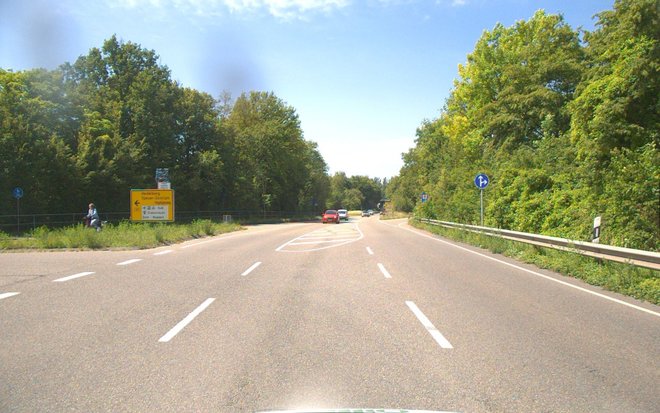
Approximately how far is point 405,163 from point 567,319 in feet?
192

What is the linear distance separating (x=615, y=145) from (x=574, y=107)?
85.0 inches

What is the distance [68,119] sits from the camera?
42.0 meters

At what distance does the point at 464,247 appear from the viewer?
20.7m

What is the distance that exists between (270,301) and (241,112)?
63.2 metres

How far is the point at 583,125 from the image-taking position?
18.2 m

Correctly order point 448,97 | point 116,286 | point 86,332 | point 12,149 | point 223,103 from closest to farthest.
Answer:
point 86,332 → point 116,286 → point 12,149 → point 448,97 → point 223,103

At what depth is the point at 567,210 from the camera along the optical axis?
20690 mm

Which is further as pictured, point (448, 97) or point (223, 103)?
point (223, 103)

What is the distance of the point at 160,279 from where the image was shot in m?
11.1

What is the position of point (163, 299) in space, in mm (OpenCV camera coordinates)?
(-2719, 1446, 8765)

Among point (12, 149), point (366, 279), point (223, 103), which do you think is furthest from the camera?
point (223, 103)

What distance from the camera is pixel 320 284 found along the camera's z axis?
35.2ft

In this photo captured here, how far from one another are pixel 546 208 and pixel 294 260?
11137 millimetres

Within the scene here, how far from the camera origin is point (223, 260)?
15117mm

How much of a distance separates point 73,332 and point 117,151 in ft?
122

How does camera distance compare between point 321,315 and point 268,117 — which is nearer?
point 321,315

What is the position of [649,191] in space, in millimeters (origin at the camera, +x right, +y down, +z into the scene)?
(7992, -285, 14116)

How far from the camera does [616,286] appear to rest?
1028 cm

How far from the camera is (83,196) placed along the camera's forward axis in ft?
127

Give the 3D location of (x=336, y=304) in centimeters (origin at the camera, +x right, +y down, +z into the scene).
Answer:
(1, 149, 861)

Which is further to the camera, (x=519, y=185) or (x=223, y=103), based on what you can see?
(x=223, y=103)

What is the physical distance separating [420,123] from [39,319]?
52198 mm
